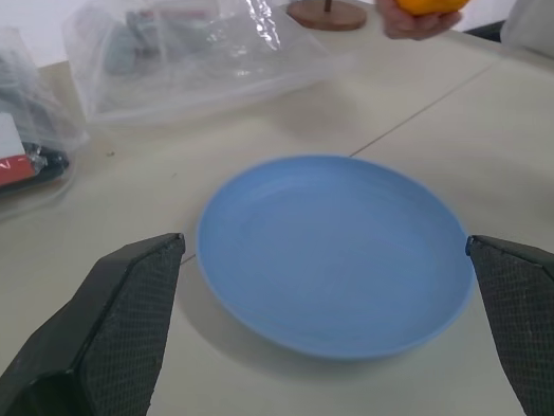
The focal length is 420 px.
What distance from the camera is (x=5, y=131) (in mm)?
321

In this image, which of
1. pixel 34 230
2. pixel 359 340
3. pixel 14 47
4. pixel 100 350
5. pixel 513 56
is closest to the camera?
pixel 100 350

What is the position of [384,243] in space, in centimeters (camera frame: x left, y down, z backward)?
(-8.2, 2.7, -31.5)

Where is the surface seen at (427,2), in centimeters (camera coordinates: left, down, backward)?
(-12.1, -16.5, -33.0)

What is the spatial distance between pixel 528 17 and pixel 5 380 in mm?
834

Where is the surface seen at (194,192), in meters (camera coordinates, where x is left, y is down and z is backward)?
(0.069, -0.013, -0.352)

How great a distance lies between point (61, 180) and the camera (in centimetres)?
36.2

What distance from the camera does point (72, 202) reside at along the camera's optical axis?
0.34m

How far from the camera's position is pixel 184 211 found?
0.33 meters

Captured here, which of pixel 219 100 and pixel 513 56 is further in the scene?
pixel 513 56

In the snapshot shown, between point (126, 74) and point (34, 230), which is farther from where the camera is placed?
point (126, 74)

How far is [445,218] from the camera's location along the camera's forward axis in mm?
312

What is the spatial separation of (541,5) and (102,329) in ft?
2.68

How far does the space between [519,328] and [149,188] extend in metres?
0.32

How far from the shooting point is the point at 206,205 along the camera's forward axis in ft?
1.01

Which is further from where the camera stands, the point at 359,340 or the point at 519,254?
the point at 359,340

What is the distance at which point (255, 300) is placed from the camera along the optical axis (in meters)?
0.26

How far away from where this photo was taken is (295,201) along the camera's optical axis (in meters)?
0.34

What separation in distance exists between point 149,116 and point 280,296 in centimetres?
26.5

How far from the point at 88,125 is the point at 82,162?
0.06 metres

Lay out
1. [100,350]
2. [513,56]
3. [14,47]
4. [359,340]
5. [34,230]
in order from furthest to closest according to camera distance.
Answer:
[513,56], [14,47], [34,230], [359,340], [100,350]

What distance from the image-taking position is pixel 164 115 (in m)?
0.44

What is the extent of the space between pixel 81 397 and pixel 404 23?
376 millimetres
